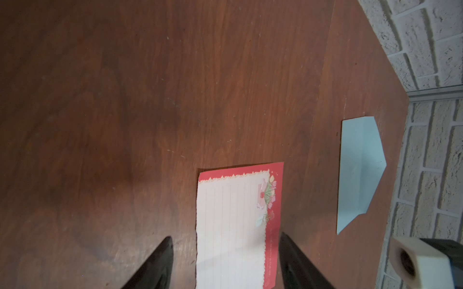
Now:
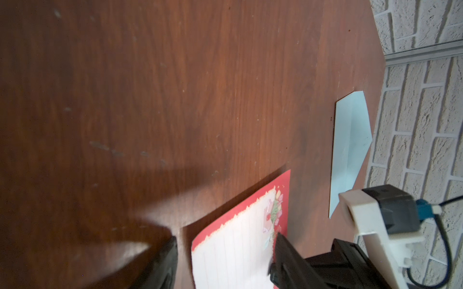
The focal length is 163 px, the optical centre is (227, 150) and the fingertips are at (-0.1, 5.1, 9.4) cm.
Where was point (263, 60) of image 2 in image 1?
[271, 74]
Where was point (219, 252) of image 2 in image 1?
[217, 200]
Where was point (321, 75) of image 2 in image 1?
[325, 94]
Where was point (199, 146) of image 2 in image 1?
[221, 119]
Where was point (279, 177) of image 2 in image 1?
[273, 163]
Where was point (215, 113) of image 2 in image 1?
[234, 101]
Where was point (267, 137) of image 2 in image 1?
[271, 129]
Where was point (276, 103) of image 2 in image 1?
[281, 106]
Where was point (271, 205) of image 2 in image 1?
[265, 185]
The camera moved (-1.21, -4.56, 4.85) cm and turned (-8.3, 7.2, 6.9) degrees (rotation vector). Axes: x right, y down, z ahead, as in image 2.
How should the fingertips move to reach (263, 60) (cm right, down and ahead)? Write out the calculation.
In image 1: (271, 74)
Lens distortion: small
Without the rotation = (271, 74) rotated by (8.3, -7.2, -6.9) degrees = (241, 41)
Parallax in x = 241 - 263 = -22 px
Pixels from centre = 241 - 227 = 14 px
Depth = (focal length * move right - pixels from centre * move ahead) / parallax = (163 * (-1.21) - 14 * 4.85) / (-22) = (-197.23 - 67.9) / (-22) = -265.13 / (-22) = 12.1 cm
Right of the camera: about 2.6 cm
Down from the camera: about -6.3 cm
From the fingertips = (right, down, depth) - fingertips = (2.6, -6.3, 12.1) - (-0.1, 5.1, 9.4) = (2.7, -11.4, 2.7) cm
Between the fingers? no
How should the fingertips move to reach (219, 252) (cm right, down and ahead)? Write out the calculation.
In image 1: (217, 200)
Lens distortion: small
Without the rotation = (217, 200) rotated by (8.3, -7.2, -6.9) degrees = (201, 178)
Parallax in y = 178 - 252 = -74 px
Pixels from centre = 178 - 150 = 28 px
Depth = (focal length * move down - pixels from centre * move ahead) / parallax = (163 * (-4.56) - 28 * 4.85) / (-74) = (-743.28 - 135.8) / (-74) = -879.08 / (-74) = 11.9 cm
Right of the camera: about -0.6 cm
Down from the camera: about 7.0 cm
From the fingertips = (right, down, depth) - fingertips = (-0.6, 7.0, 11.9) - (-0.1, 5.1, 9.4) = (-0.5, 1.9, 2.5) cm
Between the fingers? no
